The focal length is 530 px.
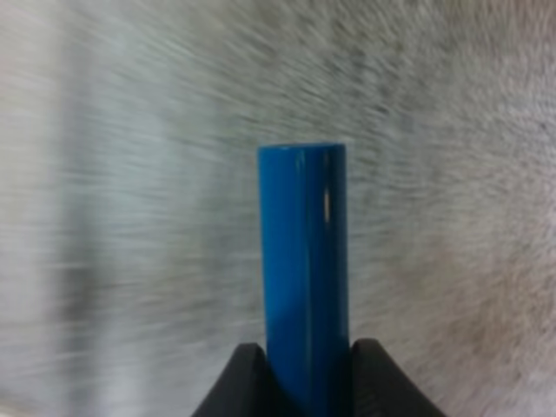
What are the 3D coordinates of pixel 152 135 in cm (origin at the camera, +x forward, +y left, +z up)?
(15.3, 3.9, 2.4)

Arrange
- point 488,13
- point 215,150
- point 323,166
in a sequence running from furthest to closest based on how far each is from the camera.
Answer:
1. point 215,150
2. point 488,13
3. point 323,166

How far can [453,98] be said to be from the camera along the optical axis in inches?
5.38

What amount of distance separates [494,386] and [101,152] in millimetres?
133

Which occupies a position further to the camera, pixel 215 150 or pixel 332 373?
pixel 215 150

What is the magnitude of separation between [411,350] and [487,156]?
0.06 meters

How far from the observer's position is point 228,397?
2.99 inches

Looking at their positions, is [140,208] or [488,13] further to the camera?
[140,208]

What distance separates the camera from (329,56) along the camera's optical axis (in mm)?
139

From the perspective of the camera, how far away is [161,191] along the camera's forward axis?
15.7 centimetres

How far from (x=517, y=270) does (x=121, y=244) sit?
0.379ft

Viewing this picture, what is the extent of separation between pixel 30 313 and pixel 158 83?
0.09 metres

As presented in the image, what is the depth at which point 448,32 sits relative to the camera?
13.3 cm

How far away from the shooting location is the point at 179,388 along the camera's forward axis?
172 millimetres

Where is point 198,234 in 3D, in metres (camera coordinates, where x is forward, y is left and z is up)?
(0.159, 0.027, -0.005)

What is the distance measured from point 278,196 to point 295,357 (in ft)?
0.09

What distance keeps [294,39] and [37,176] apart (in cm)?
8.8

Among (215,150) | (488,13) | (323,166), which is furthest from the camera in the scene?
(215,150)

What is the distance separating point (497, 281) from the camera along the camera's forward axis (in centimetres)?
14.7

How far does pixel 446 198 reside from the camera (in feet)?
0.47

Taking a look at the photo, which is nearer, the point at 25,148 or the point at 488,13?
the point at 488,13

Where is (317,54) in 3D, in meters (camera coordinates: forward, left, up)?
(0.139, -0.008, 0.043)

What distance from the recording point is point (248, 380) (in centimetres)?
8.1
